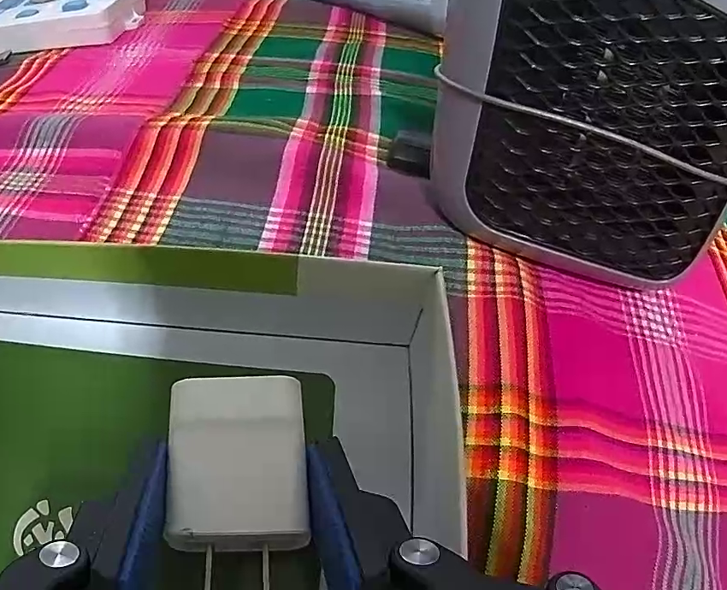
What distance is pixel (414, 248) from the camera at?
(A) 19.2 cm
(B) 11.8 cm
A

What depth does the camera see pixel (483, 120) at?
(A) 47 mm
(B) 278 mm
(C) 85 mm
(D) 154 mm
D

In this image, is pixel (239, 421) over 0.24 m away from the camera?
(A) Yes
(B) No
B

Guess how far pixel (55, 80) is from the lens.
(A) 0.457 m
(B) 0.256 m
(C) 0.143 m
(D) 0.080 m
B

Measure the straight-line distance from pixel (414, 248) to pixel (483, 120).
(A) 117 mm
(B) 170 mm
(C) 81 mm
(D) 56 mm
D

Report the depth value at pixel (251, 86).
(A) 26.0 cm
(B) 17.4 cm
A

